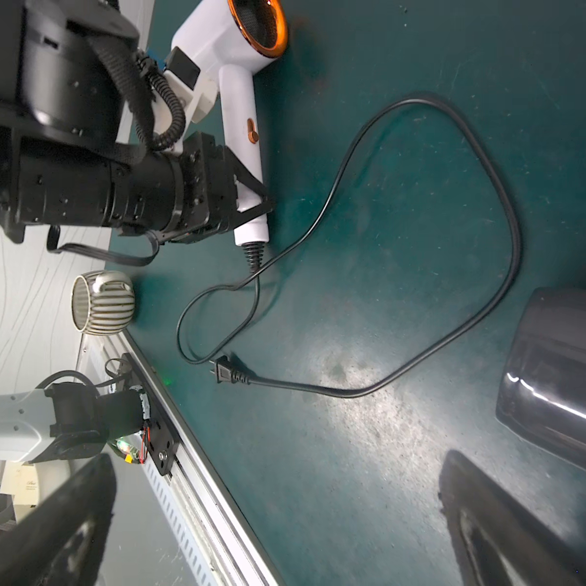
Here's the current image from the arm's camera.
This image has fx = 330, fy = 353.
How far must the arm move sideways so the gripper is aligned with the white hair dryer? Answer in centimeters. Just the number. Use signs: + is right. -4
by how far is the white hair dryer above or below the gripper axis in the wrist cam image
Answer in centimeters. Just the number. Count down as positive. -14
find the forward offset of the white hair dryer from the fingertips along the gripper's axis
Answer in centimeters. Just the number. 29
